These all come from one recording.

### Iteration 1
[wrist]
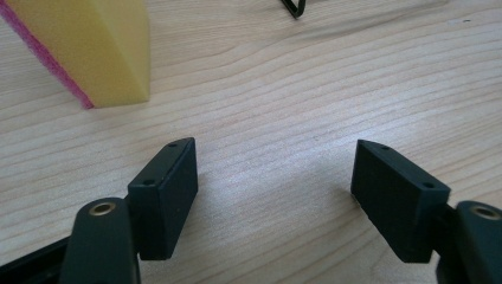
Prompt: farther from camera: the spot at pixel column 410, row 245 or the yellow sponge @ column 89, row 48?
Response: yellow sponge @ column 89, row 48

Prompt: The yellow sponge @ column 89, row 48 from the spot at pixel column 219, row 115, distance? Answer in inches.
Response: 2.3

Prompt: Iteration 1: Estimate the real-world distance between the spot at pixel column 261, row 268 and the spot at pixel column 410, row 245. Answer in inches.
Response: 1.9

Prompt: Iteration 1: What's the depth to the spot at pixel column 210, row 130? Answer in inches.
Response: 4.7


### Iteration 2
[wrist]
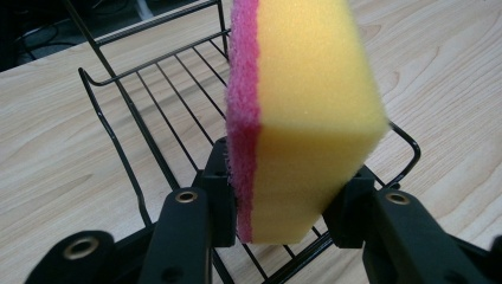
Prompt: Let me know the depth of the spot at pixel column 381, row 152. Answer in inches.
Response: 8.0


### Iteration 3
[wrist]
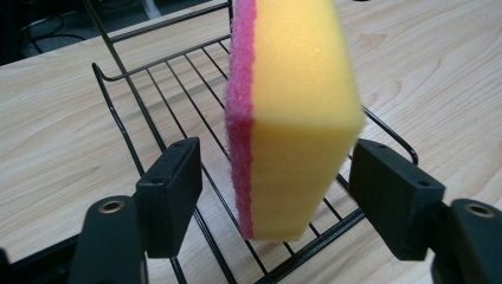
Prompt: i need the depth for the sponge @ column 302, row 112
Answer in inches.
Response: 2.0

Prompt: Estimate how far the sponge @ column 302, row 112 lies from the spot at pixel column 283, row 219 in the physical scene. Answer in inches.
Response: 2.4

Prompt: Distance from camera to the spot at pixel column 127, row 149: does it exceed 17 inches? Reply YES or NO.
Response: NO


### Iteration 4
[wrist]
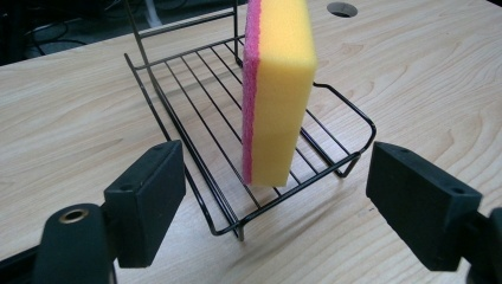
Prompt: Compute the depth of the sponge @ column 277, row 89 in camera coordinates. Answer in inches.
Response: 4.3

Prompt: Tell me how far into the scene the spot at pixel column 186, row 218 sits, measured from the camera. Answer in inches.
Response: 8.1

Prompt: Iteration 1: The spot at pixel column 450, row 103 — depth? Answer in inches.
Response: 5.3

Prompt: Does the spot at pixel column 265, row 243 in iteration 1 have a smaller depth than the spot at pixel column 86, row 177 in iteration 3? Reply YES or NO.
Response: YES

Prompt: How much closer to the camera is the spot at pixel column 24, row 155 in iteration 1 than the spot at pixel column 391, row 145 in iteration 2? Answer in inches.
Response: 3.8

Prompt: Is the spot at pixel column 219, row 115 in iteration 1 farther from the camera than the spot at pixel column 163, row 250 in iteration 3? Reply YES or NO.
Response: YES

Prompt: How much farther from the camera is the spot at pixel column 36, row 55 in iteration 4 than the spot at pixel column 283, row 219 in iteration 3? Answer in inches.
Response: 48.2

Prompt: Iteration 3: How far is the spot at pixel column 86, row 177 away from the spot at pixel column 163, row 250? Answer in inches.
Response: 6.6

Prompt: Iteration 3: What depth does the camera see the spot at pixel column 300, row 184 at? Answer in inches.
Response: 2.8

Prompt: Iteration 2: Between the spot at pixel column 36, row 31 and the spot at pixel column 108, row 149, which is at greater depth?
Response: spot at pixel column 36, row 31

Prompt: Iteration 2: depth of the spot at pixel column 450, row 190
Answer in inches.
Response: 7.3

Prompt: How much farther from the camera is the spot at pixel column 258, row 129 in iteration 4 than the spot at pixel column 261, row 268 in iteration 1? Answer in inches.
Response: 1.5

